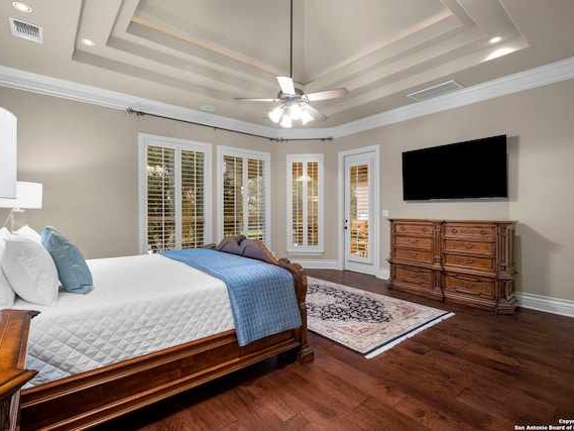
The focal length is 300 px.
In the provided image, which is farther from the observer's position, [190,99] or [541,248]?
[190,99]

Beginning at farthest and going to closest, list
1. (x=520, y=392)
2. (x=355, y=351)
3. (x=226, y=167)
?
(x=226, y=167) → (x=355, y=351) → (x=520, y=392)

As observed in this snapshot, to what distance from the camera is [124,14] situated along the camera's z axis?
8.88ft

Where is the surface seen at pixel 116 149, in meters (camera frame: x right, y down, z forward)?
(-2.42, -0.93, 4.15)

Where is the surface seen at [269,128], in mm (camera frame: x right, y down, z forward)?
(-347, -1711, 5871)

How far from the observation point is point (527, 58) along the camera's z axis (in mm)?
3338

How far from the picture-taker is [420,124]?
470 centimetres

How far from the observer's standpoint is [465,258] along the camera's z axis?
3.81m

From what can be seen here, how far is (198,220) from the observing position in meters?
4.95

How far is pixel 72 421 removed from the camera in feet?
4.86

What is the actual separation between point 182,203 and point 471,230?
4116 millimetres

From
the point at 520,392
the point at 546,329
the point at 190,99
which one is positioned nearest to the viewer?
the point at 520,392

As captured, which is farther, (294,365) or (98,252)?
(98,252)

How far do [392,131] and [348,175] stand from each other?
112 cm

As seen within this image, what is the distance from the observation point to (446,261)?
3.98 metres

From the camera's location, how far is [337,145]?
5864 mm

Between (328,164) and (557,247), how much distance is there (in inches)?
143

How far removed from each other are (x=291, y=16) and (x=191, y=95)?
1777 mm

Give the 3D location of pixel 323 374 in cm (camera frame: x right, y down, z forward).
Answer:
(27, 121, 227)

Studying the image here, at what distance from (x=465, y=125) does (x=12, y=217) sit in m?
5.72

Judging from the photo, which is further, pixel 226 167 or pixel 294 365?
pixel 226 167

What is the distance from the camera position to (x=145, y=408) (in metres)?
1.91

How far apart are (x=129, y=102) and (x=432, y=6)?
12.9ft
